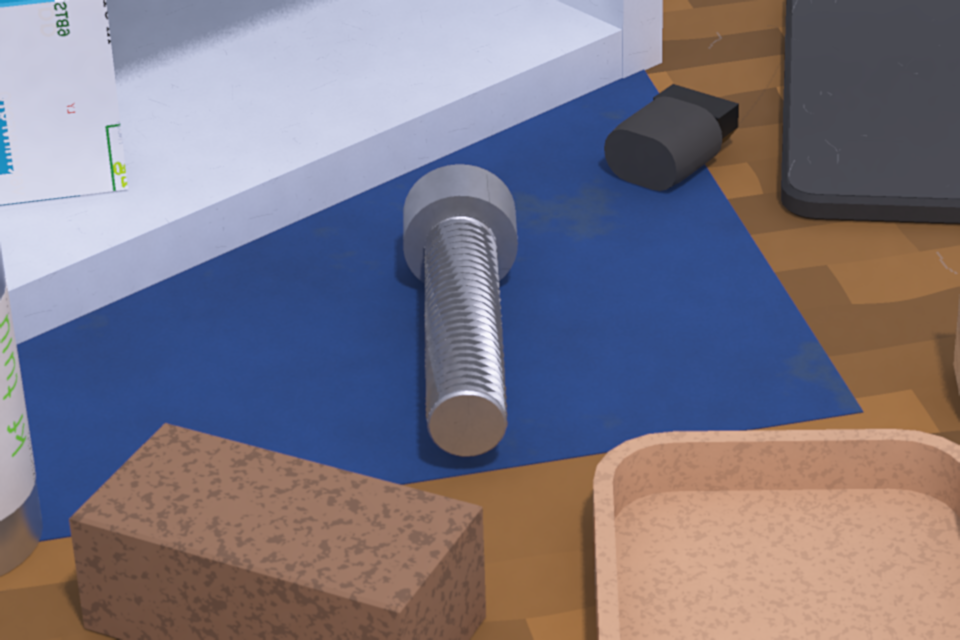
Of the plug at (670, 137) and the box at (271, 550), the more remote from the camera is the plug.
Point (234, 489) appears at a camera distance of 558 millimetres.
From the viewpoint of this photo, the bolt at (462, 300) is 636 millimetres away.
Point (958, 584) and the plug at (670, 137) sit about 198 millimetres from each other.
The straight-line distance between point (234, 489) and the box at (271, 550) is 25 millimetres.
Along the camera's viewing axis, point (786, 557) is 579 millimetres out.
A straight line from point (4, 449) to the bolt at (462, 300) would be 127 millimetres long.
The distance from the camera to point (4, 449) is 572 millimetres.
